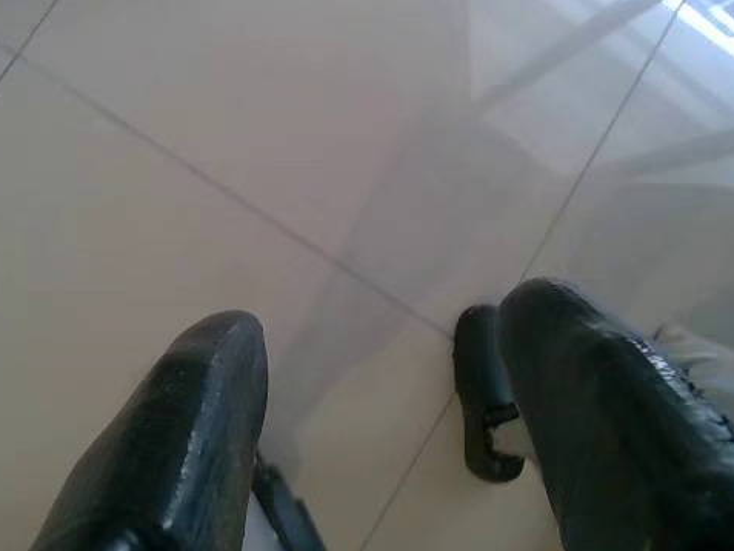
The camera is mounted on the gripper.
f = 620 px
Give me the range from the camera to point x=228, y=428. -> It's about 7.1 centimeters away.
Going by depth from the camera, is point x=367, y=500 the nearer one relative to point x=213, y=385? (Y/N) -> N
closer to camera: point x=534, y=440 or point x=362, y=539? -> Point x=534, y=440 is in front.
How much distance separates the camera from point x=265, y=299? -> Around 65.8 centimeters.
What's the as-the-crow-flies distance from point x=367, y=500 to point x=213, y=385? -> Somewhere around 64.4 centimeters.
